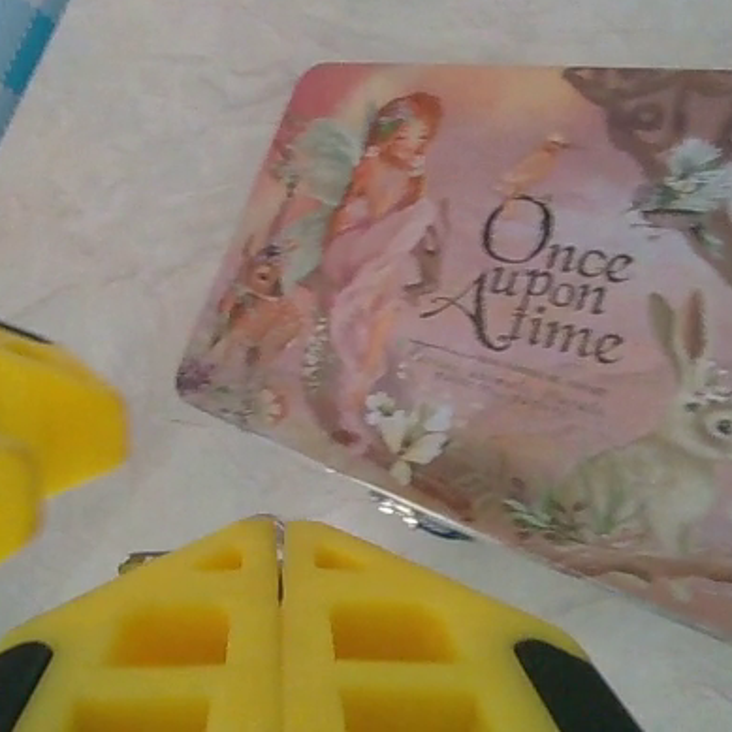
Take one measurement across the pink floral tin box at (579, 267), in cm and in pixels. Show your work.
Physical size ≈ 17.8 cm
Edge pixels: (470, 530), (662, 70)
Size in the image = √((662 - 470)² + (530 - 70)²) = 498 px
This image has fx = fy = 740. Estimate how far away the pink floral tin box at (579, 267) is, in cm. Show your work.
Distance from the camera = focal length × physical size / size in the image = 740 × 17.8 / 498 = 26.4 cm
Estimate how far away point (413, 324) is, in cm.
29.0
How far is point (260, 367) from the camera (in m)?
0.32
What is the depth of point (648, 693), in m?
0.28
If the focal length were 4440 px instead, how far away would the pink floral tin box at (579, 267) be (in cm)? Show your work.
Distance from the camera = focal length × physical size / size in the image = 4440 × 17.8 / 498 = 158.7 cm
